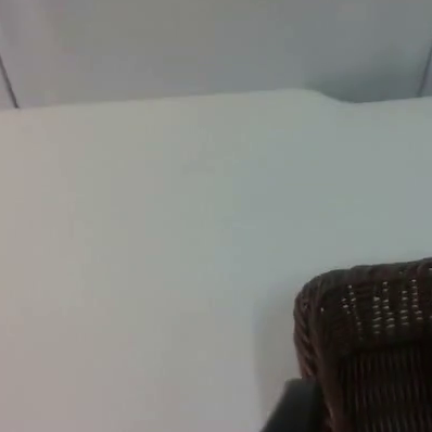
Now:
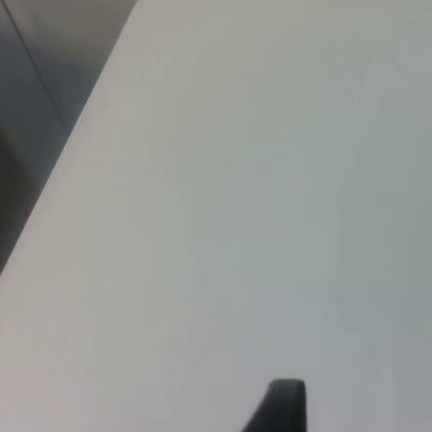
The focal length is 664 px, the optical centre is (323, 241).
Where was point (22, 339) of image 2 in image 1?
out of view
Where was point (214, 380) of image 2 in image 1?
out of view
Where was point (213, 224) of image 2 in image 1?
out of view
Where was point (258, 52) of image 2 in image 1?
out of view
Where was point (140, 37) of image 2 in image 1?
out of view
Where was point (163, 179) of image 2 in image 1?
out of view
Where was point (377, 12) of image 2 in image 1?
[86, 147]
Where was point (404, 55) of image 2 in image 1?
[128, 209]
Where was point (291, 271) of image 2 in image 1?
out of view
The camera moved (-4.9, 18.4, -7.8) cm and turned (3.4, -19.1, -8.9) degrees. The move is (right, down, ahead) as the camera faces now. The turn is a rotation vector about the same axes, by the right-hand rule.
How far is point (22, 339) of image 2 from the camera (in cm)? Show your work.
In image 1: out of view, so can't triangulate
Depth by eye ≈ 48.8 cm
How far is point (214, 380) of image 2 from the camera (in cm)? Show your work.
In image 1: out of view, so can't triangulate
Depth by eye ≈ 45.5 cm
